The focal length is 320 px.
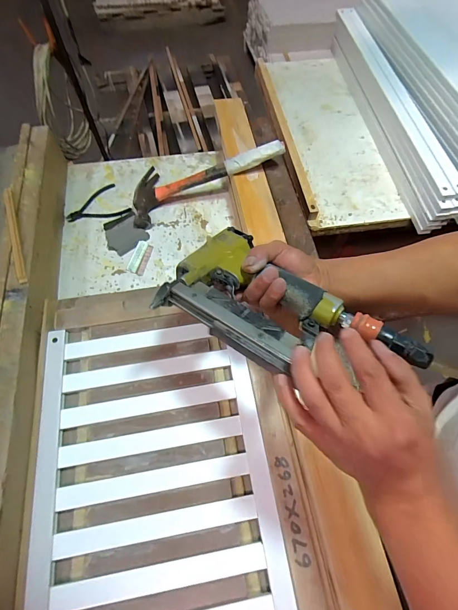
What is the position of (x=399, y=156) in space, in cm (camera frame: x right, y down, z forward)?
(35.3, -30.8, 66.3)

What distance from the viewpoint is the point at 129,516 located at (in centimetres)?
37.2

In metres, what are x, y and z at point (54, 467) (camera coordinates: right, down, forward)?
(-0.214, 0.199, 0.393)

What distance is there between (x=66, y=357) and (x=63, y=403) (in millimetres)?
63

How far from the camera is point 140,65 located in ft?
6.00

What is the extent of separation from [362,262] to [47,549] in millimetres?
480

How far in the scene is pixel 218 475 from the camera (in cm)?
39.1

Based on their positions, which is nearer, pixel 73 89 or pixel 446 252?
pixel 446 252

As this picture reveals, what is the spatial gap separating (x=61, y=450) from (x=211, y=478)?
192mm

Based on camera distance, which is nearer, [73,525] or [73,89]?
[73,525]

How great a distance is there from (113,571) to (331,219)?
24.75 inches

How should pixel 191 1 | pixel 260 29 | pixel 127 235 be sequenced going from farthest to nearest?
pixel 191 1
pixel 260 29
pixel 127 235

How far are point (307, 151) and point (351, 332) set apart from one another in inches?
23.09

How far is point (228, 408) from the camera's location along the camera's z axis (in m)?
0.43

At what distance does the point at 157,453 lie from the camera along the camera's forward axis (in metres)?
0.40

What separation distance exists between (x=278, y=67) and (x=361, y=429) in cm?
94.1

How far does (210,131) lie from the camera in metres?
1.66

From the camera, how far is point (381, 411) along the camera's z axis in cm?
21.3

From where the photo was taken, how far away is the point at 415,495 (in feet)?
0.75

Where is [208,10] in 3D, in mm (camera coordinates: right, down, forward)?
(-139, -1956, 2135)

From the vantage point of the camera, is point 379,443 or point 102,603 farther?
point 102,603

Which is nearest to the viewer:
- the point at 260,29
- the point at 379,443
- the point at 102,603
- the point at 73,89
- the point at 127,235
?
the point at 379,443

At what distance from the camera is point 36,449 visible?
39.7 cm
